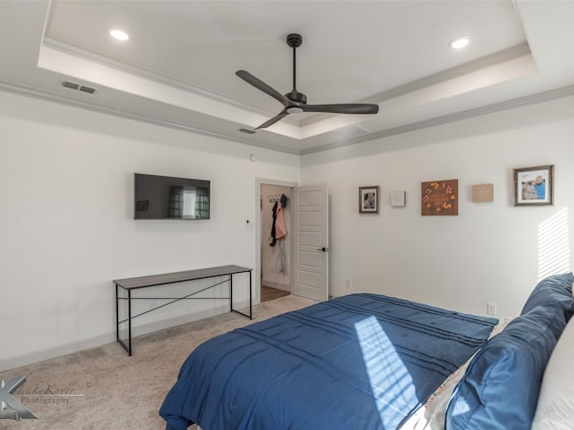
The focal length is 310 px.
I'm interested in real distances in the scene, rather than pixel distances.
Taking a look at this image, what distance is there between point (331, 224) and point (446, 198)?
6.27ft

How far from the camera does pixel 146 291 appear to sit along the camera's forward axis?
12.7 ft

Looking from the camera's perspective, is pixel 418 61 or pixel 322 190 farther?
pixel 322 190

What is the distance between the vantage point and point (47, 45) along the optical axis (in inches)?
107

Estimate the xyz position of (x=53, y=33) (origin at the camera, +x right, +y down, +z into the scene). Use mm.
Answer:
(-1936, -1513, 2635)

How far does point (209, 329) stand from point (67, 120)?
285cm

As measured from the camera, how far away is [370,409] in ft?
3.95

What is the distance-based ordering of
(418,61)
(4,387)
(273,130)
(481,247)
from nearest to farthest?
1. (4,387)
2. (418,61)
3. (481,247)
4. (273,130)

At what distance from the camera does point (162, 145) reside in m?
4.00

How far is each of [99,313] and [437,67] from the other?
175 inches

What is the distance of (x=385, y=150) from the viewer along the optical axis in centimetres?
438

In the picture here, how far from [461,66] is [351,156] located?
206 centimetres

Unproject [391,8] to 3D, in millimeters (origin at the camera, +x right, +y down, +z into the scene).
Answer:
(762, -1497, 2176)

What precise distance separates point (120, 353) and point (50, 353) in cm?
65

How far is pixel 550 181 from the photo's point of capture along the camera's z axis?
2961 millimetres

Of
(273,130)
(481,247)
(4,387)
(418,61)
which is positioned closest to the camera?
(4,387)

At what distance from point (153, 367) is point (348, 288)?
2.95m

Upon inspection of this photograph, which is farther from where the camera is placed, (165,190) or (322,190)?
(322,190)

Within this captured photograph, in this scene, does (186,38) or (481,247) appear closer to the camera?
(186,38)

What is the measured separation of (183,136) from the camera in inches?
164

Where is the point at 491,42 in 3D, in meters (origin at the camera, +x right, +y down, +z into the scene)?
(1.77, -1.49, 2.55)

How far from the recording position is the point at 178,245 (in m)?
4.11

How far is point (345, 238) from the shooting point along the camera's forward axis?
16.1 ft
